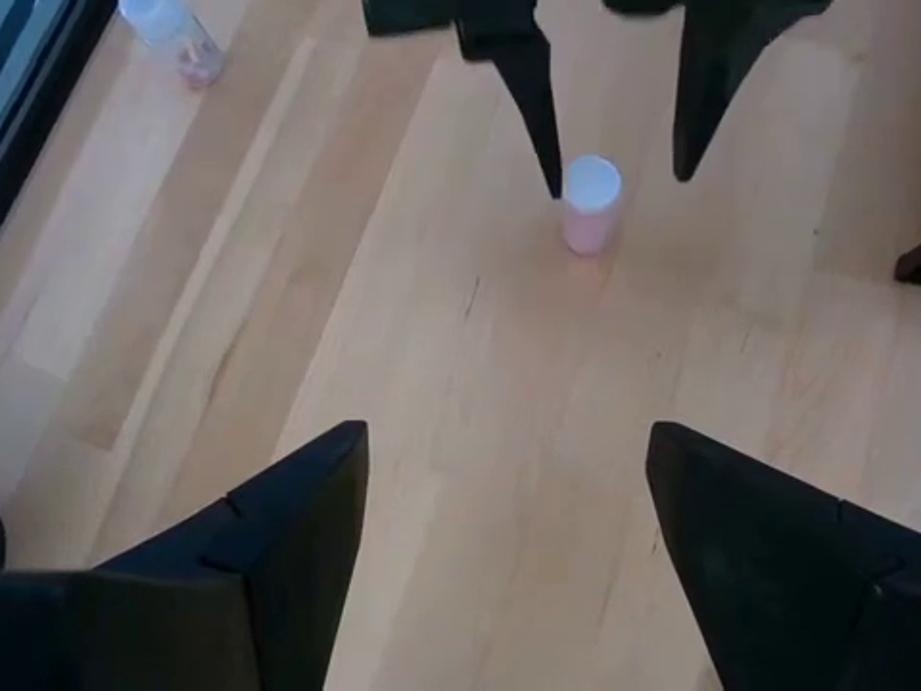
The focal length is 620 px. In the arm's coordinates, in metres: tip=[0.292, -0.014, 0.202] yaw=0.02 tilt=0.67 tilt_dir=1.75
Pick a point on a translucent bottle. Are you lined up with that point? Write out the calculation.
Translucent bottle: at (183, 37)
Where the gripper would land, going straight down: (523, 518)
Gap right in the image ≈ -0.195 m
Gap up in the image ≈ 0.280 m
Image right, in the arm's axes = (cos(yaw), sin(yaw)) = (cos(0.02), sin(0.02)) = (1.000, 0.020)
Image up, in the arm's axes = (-sin(yaw), cos(yaw)) = (-0.020, 1.000)
Move = gap right × image right + gap up × image up = -0.195 × (1.000, 0.020) + 0.280 × (-0.020, 1.000) = (-0.201, 0.276) m
Target = tip + move = (0.292, -0.014) + (-0.201, 0.276) = (0.091, 0.262) m
Length of the move = √((-0.201)² + 0.276²) = 0.341 m
Lined up (within 0.02 m)? 0.341 ≥ 0.02, so no
